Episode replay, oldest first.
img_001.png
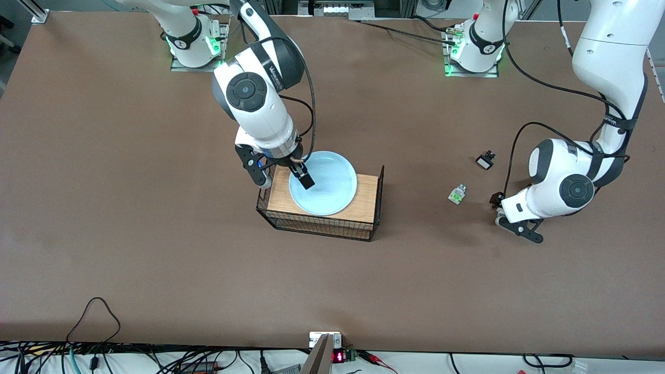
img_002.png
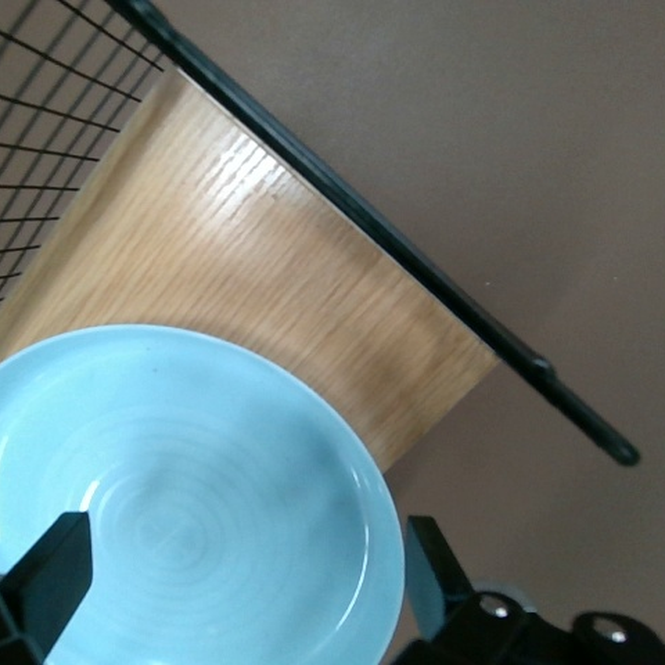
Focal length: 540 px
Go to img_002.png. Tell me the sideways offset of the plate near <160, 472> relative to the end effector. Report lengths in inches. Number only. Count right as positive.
-1.5
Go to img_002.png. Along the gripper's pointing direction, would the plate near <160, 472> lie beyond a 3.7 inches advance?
no
